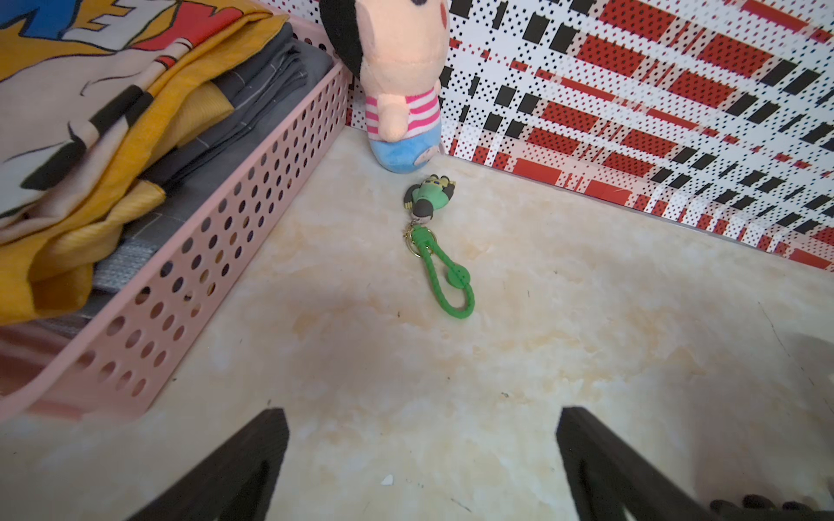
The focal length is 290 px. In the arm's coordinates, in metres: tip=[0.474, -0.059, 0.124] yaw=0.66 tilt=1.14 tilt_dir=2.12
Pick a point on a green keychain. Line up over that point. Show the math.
Green keychain: at (444, 270)
Going straight down, the gripper lands at: (377, 459)
Gap right in the image ~ 0.049 m
Gap up in the image ~ 0.140 m
Image right, in the arm's axes = (cos(yaw), sin(yaw)) = (cos(0.66), sin(0.66)) = (0.790, 0.613)
Image up, in the arm's axes = (-sin(yaw), cos(yaw)) = (-0.613, 0.790)
Move = gap right * image right + gap up * image up = 0.049 * (0.790, 0.613) + 0.140 * (-0.613, 0.790) = (-0.047, 0.141) m
Target = tip + move = (0.474, -0.059) + (-0.047, 0.141) = (0.427, 0.082) m
Length of the move = sqrt((-0.047)**2 + 0.141**2) = 0.149 m
Already lined up (within 0.02 m)? 0.149 >= 0.02, so no
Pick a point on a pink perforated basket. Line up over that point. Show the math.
Pink perforated basket: at (216, 252)
Going straight down, the gripper lands at: (377, 459)
Gap right in the image ~ -0.114 m
Gap up in the image ~ 0.094 m
Image right, in the arm's axes = (cos(yaw), sin(yaw)) = (cos(0.66), sin(0.66)) = (0.790, 0.613)
Image up, in the arm's axes = (-sin(yaw), cos(yaw)) = (-0.613, 0.790)
Move = gap right * image right + gap up * image up = -0.114 * (0.790, 0.613) + 0.094 * (-0.613, 0.790) = (-0.148, 0.004) m
Target = tip + move = (0.474, -0.059) + (-0.148, 0.004) = (0.326, -0.055) m
Length of the move = sqrt((-0.148)**2 + 0.004**2) = 0.148 m
Already lined up (within 0.02 m)? 0.148 >= 0.02, so no
